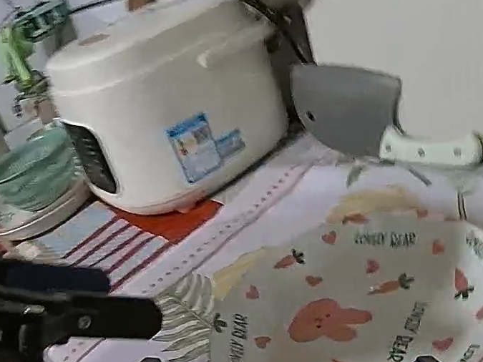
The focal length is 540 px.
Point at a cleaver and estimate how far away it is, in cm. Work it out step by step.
Position in the image: (348, 108)
Edge pixels: (383, 158), (393, 76)
Size in the image = sqrt((393 - 383)^2 + (158 - 76)^2) = 83 px
Physical size: about 8.5 cm
Depth = focal length * physical size / size in the image = 540 * 8.5 / 83 = 55.3 cm
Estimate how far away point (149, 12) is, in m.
0.551
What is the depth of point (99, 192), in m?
0.606
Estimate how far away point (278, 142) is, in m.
0.643
